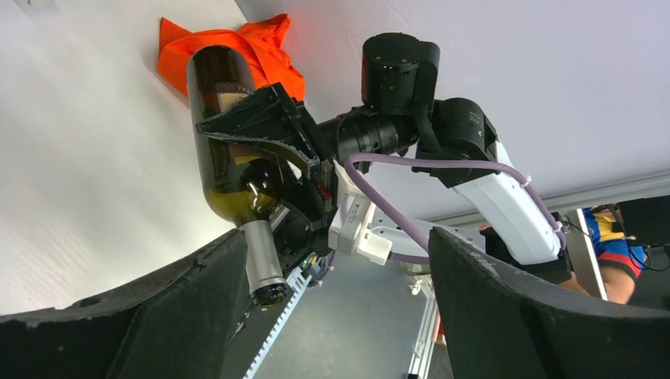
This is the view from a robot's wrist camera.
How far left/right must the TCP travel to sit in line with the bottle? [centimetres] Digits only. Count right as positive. -8.5
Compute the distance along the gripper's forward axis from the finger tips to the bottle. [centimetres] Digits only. 12.4
